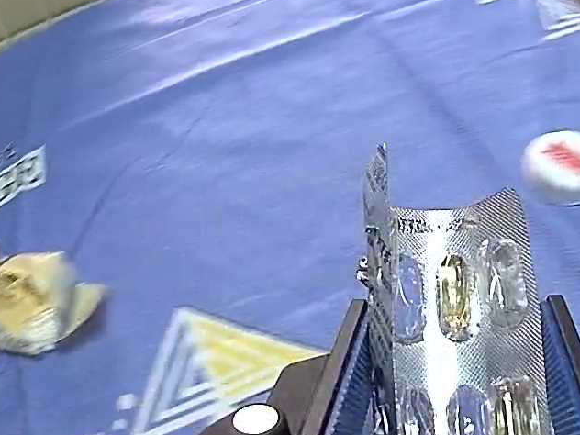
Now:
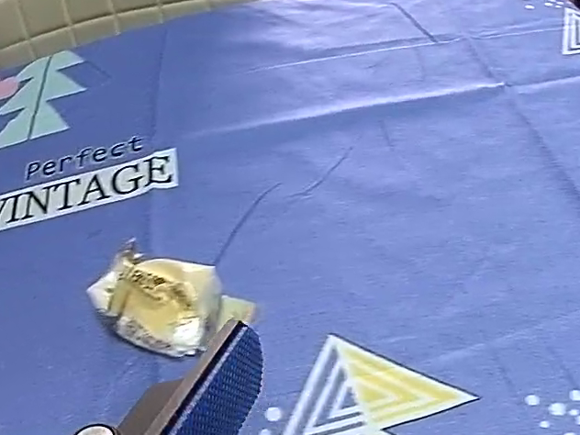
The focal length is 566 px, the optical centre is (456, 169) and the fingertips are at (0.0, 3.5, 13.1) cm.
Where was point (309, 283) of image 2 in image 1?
[161, 254]
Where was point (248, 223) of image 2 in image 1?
[105, 204]
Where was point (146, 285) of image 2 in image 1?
out of view
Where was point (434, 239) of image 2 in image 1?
[291, 186]
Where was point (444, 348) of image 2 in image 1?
[299, 303]
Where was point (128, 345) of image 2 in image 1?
out of view
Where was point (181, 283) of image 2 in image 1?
[30, 275]
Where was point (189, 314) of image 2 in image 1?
[43, 308]
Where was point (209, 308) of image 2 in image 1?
[63, 299]
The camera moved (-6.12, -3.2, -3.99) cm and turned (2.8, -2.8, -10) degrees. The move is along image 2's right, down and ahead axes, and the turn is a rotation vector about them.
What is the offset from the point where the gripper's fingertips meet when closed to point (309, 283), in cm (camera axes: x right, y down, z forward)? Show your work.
Same point in image 1: (161, 254)
Lens distortion: too large to triangulate
Depth ≈ 29.8 cm
Right of the camera ≈ -8.0 cm
Down from the camera ≈ 6.2 cm
Offset = (right, down, depth) − fingertips = (-8.0, 6.2, 29.8) − (0.0, 3.5, 13.1) = (-8.0, 2.7, 16.7) cm
Would the fingertips close on that exact spot? no
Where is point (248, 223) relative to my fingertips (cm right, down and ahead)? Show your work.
Same point in image 1: (105, 204)
Lens distortion: too large to triangulate
Depth ≈ 32.3 cm
Right of the camera ≈ -12.5 cm
Down from the camera ≈ 3.2 cm
Offset = (right, down, depth) − fingertips = (-12.5, 3.2, 32.3) − (0.0, 3.5, 13.1) = (-12.5, -0.3, 19.2) cm
Would the fingertips close on that exact spot? no
